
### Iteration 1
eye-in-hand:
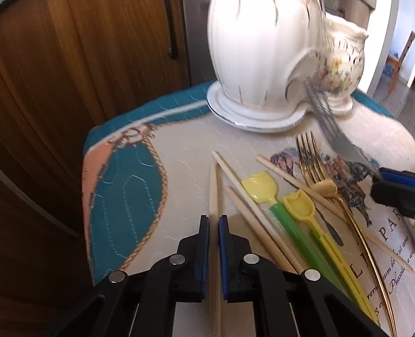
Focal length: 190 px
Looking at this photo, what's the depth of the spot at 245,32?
Roughly 10.0 centimeters.
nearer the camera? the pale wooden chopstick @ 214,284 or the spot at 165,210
The pale wooden chopstick @ 214,284.
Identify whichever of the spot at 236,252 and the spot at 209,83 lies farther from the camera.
The spot at 209,83.

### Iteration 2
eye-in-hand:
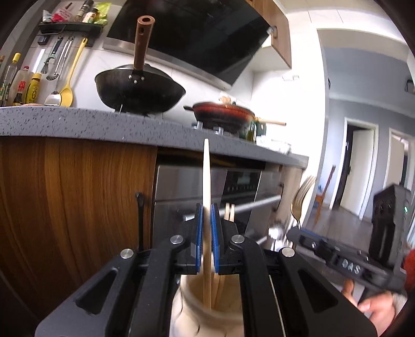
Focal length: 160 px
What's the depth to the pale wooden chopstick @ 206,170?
Roughly 14.9 centimeters.
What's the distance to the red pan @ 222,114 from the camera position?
Roughly 66.8 centimeters.
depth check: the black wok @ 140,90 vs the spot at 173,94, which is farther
The spot at 173,94.
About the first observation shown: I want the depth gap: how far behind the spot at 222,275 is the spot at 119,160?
Roughly 9.0 centimeters.
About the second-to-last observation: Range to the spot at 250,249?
Roughly 8.7 centimeters.
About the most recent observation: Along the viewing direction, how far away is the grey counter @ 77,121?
Roughly 16.4 centimeters.
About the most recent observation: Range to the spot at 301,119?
Roughly 96.8 centimeters.
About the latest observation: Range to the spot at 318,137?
Roughly 87.5 centimeters.
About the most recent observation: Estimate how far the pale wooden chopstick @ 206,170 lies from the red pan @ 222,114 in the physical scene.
Roughly 57.9 centimeters.
